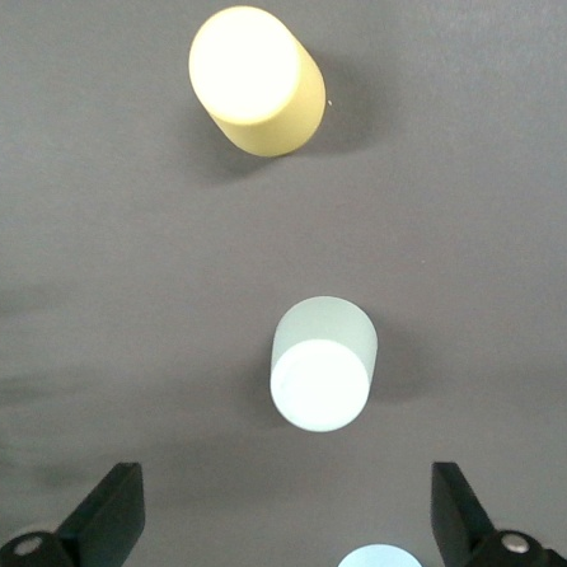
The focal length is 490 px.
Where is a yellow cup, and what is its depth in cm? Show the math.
Pixel: (257, 80)
Endpoints: (209, 116), (303, 46)
Size in pixels = √((303 - 209)² + (116 - 46)²) = 117 px
True size ≈ 6.1 cm
Depth = focal length × true size / size in pixels = 490 × 6.1 / 117 = 25.5 cm
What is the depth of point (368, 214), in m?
0.342
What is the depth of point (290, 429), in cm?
37.9
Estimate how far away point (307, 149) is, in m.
0.335
